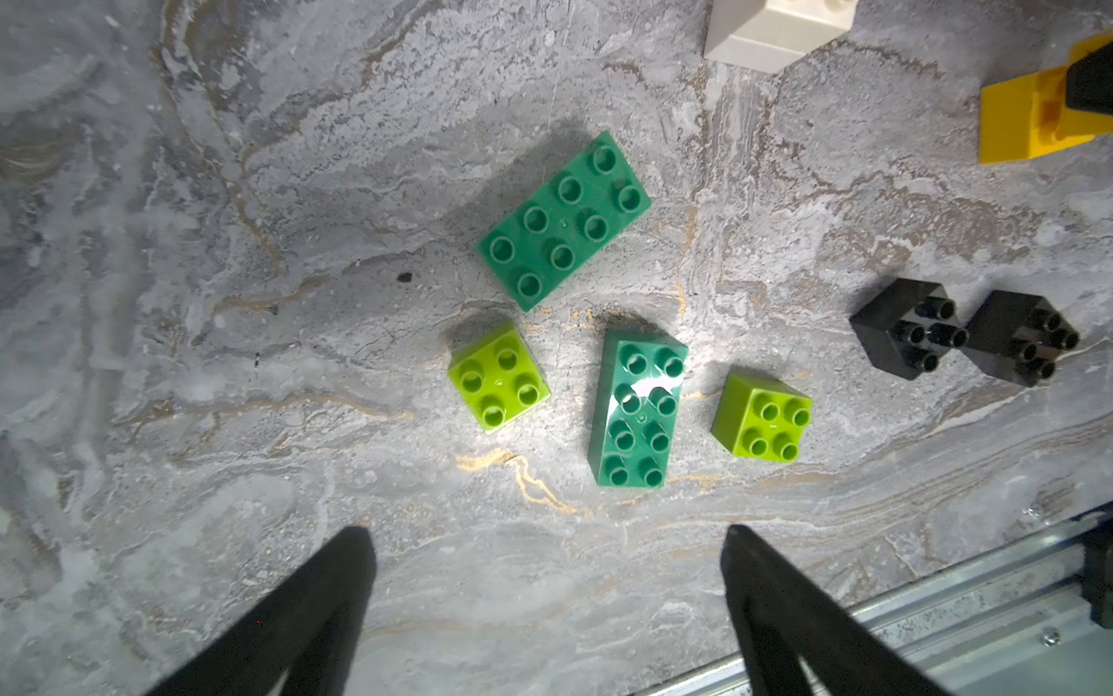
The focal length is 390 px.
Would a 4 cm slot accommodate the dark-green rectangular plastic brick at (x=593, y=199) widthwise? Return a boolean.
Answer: true
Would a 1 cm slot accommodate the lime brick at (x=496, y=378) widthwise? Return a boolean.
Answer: false
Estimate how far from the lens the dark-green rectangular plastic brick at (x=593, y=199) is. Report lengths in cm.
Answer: 14.3 cm
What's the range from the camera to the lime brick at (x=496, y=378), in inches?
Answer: 6.1 in
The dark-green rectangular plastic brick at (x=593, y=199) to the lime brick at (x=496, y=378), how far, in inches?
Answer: 2.9 in
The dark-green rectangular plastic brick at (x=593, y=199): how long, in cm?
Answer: 6.0 cm
